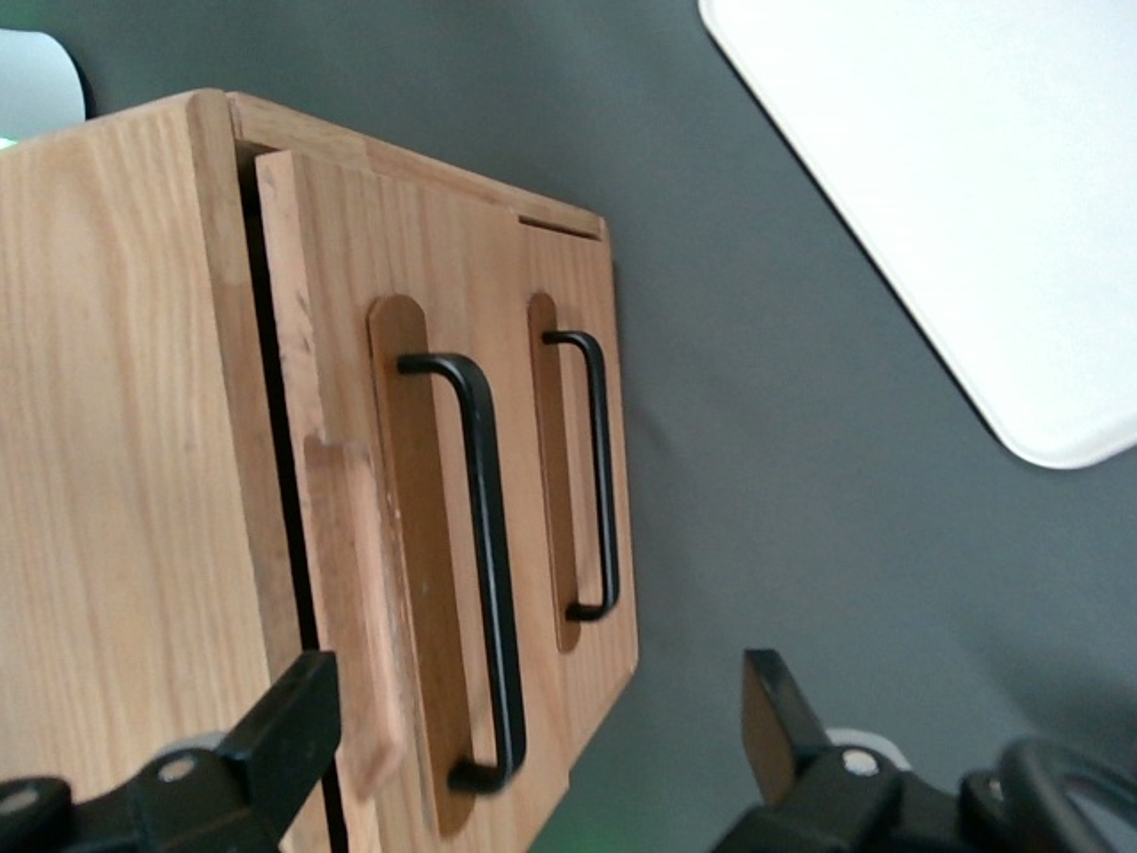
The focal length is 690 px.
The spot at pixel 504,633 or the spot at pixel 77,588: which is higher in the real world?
The spot at pixel 77,588

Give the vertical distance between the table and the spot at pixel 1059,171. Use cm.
About 0.0 cm

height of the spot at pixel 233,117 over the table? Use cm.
About 32.2 cm

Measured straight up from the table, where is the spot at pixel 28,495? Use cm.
About 33.9 cm

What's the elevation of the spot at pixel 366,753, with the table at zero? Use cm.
About 31.6 cm

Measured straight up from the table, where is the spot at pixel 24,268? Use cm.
About 33.8 cm

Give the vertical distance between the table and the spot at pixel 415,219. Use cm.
About 25.4 cm

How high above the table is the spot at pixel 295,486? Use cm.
About 31.7 cm

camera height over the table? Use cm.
About 47.8 cm

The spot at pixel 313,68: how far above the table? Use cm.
About 0.0 cm

